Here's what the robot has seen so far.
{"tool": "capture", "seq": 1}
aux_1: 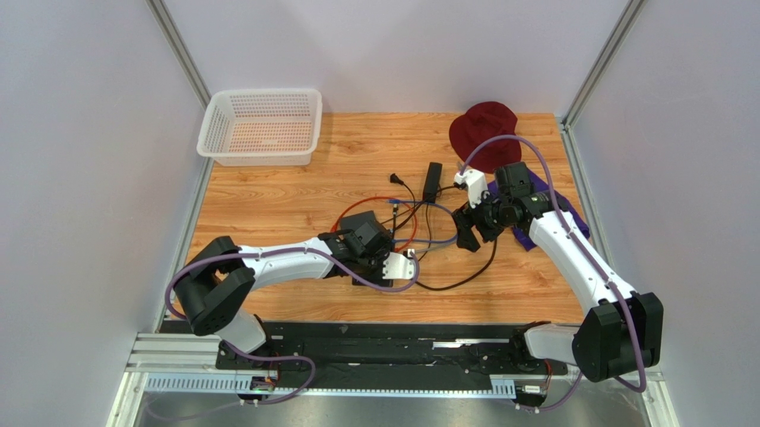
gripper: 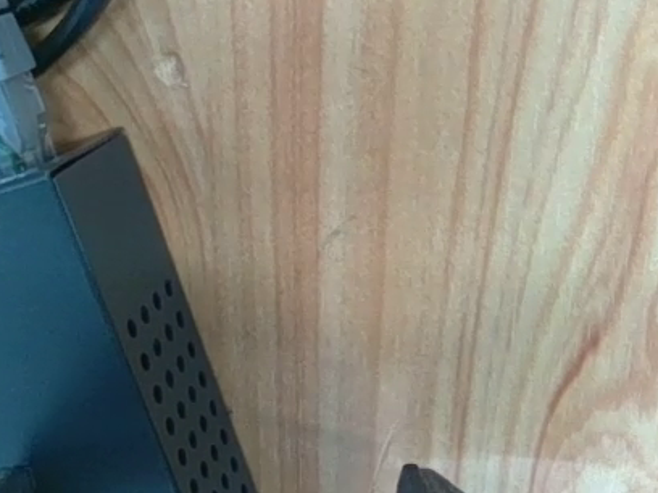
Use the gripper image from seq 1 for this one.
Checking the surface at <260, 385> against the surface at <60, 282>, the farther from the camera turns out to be the surface at <260, 385>.
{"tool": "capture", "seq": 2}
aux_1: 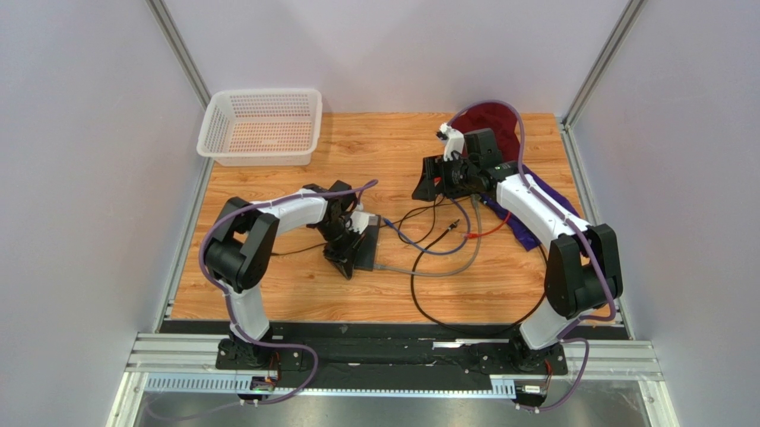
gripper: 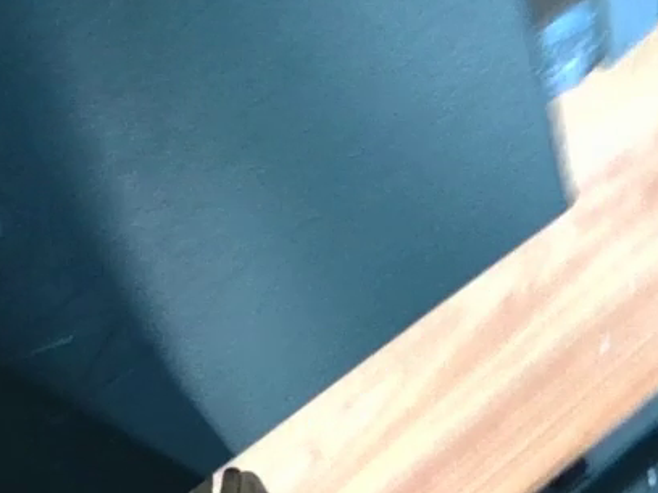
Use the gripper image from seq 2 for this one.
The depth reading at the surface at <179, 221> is 0.087 metres.
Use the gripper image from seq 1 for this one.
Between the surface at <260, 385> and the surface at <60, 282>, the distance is 0.041 metres.
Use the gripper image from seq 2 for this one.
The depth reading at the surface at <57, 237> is 0.080 metres.
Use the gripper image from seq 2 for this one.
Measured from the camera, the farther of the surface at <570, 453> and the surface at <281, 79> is the surface at <570, 453>.
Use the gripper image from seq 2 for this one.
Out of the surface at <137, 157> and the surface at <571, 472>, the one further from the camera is the surface at <571, 472>.
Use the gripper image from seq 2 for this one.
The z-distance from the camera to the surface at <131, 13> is 0.072 metres.
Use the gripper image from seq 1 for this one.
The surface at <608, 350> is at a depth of 0.147 metres.
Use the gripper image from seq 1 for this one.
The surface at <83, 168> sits 0.134 metres from the camera.
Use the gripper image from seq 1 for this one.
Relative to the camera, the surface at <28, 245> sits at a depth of 0.130 metres.
